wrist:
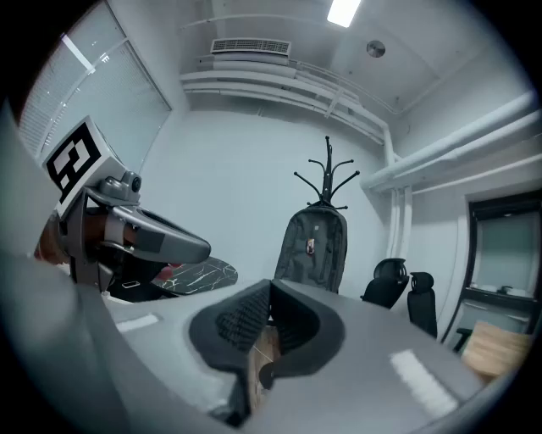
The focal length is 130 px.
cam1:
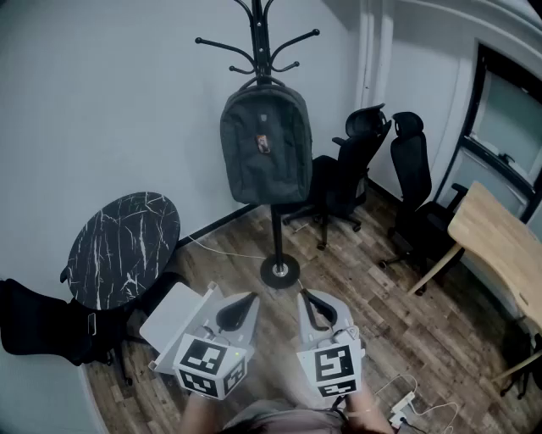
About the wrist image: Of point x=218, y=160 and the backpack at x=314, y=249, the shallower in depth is the backpack at x=314, y=249.
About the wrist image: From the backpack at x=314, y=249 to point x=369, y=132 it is one hundred ninety centimetres.
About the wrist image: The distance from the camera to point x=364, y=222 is one hundred forty-nine centimetres.
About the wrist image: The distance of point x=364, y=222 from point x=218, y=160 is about two hundred two centimetres.
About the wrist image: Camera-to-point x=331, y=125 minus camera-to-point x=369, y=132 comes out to twenty-four centimetres.
